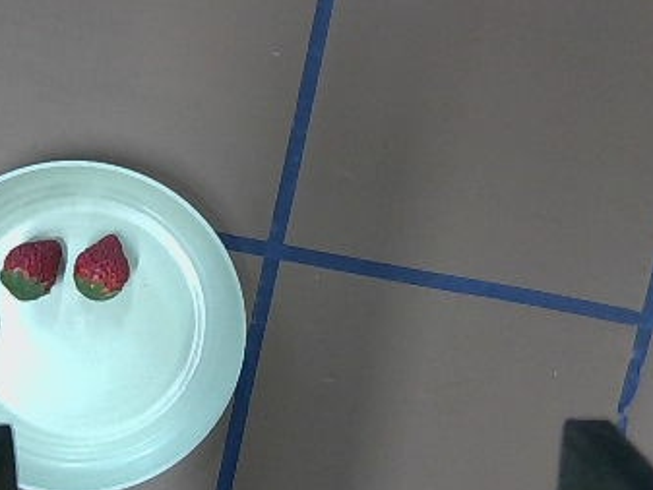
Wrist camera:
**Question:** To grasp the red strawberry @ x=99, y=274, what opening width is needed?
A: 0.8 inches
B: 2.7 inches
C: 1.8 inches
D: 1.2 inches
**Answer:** D

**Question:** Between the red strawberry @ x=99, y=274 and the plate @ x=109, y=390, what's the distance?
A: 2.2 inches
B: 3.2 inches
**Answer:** B

